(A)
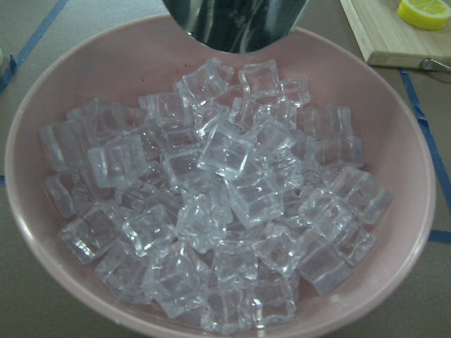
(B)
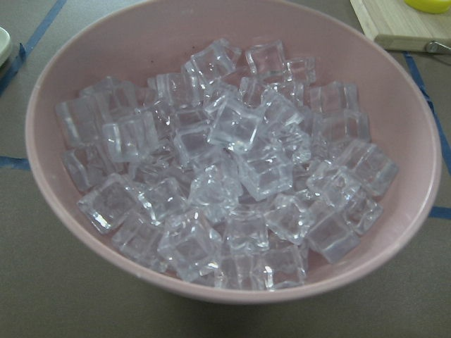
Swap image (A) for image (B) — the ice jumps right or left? Right.
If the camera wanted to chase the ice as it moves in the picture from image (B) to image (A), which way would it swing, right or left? Left.
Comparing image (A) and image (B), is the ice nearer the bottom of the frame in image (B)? Yes.
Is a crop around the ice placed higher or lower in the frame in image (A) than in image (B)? Higher.
